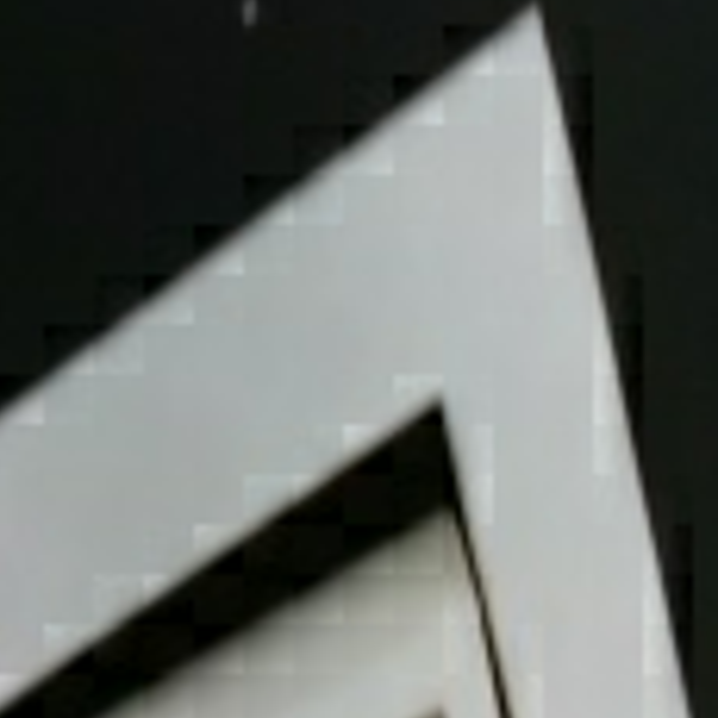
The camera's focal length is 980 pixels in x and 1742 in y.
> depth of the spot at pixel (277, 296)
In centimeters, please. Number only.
12.6
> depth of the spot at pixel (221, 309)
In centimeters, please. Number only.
12.6
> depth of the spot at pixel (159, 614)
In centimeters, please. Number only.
15.4
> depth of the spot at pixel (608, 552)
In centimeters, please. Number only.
12.9
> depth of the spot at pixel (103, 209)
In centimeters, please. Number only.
15.3
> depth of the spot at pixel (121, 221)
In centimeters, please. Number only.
15.3
